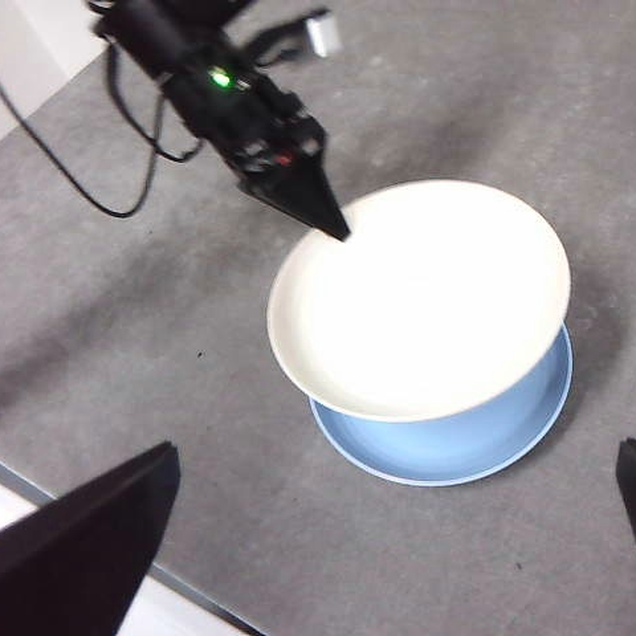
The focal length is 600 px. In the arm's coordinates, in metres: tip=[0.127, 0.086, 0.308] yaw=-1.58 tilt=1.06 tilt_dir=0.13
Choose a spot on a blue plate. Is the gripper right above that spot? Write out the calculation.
Blue plate: pixel (493, 444)
Spot straight below the gripper: below the picture
Gap right in the picture ~ 0.005 m
Gap up in the picture ~ 0.137 m
Picture right, in the arm's axes = (cos(yaw), sin(yaw)) = (cos(-1.58), sin(-1.58)) = (-0.009, -1.000)
Picture up, in the arm's axes = (-sin(yaw), cos(yaw)) = (1.000, -0.009)
Move = gap right * picture right + gap up * picture up = 0.005 * (-0.009, -1.000) + 0.137 * (1.000, -0.009) = (0.137, -0.006) m
Goal = tip + move = (0.127, 0.086) + (0.137, -0.006) = (0.264, 0.080) m
Distance to move = sqrt(0.137**2 + (-0.006)**2) = 0.137 m
Lined up (within 0.02 m)? 0.137 >= 0.02, so no
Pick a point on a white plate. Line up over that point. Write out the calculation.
White plate: pixel (419, 298)
Spot straight below the gripper: below the picture
Gap right in the picture ~ -0.032 m
Gap up in the picture ~ 0.214 m
Picture right, in the arm's axes = (cos(yaw), sin(yaw)) = (cos(-1.58), sin(-1.58)) = (-0.009, -1.000)
Picture up, in the arm's axes = (-sin(yaw), cos(yaw)) = (1.000, -0.009)
Move = gap right * picture right + gap up * picture up = -0.032 * (-0.009, -1.000) + 0.214 * (1.000, -0.009) = (0.214, 0.030) m
Goal = tip + move = (0.127, 0.086) + (0.214, 0.030) = (0.341, 0.116) m
Distance to move = sqrt(0.214**2 + 0.030**2) = 0.216 m
Lined up already (within 0.02 m)? 0.216 >= 0.02, so no
